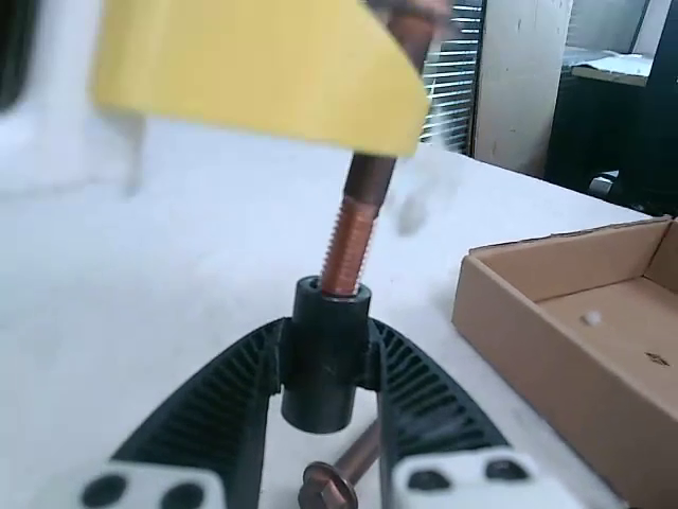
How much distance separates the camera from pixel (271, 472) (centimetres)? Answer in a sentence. In camera coordinates, pixel (271, 472) has a depth of 18.3 cm.
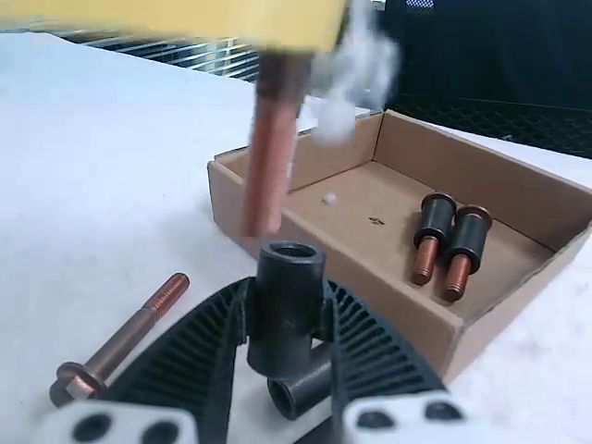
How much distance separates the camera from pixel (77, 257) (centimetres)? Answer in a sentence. In camera coordinates, pixel (77, 257) has a depth of 23.1 cm.
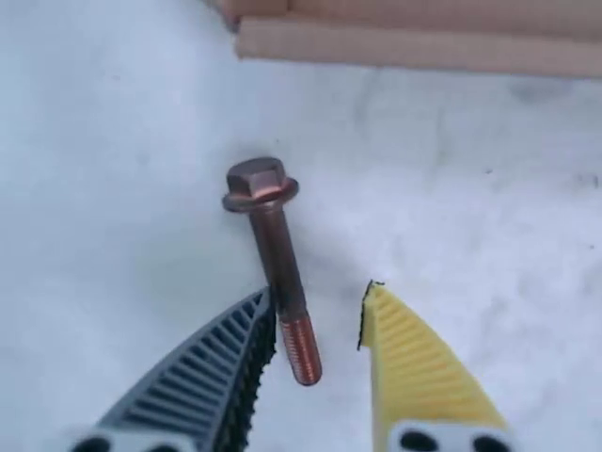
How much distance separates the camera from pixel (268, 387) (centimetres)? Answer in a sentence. In camera coordinates, pixel (268, 387) has a depth of 16.9 cm.
